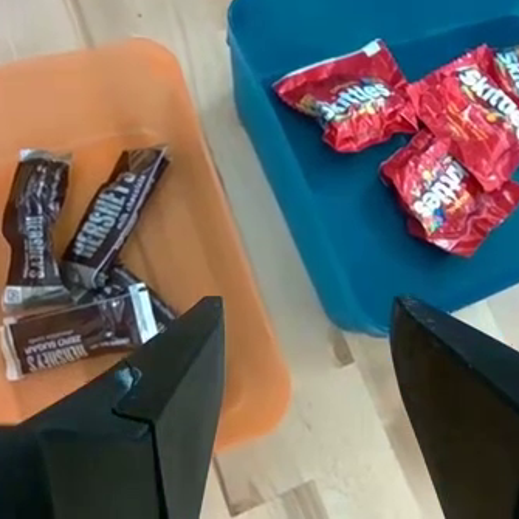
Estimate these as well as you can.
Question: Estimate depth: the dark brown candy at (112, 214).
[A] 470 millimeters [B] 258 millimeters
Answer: [B]

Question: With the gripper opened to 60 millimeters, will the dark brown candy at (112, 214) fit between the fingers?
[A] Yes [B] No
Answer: [A]

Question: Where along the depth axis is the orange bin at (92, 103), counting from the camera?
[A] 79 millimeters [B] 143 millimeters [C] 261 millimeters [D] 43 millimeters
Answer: [C]

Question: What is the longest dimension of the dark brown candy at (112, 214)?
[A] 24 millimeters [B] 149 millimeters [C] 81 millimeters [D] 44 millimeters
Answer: [C]

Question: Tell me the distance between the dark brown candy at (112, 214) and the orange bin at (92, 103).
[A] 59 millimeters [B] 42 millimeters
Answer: [A]

